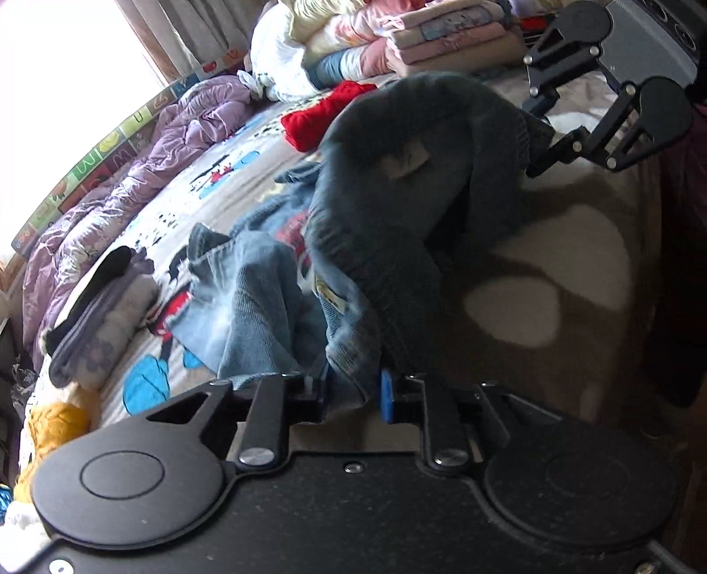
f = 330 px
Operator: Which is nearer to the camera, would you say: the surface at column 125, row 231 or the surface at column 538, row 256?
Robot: The surface at column 538, row 256
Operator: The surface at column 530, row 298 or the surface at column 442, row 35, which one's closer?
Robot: The surface at column 530, row 298
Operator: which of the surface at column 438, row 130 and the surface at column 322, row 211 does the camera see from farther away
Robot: The surface at column 438, row 130
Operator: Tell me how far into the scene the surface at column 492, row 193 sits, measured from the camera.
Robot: 20 cm
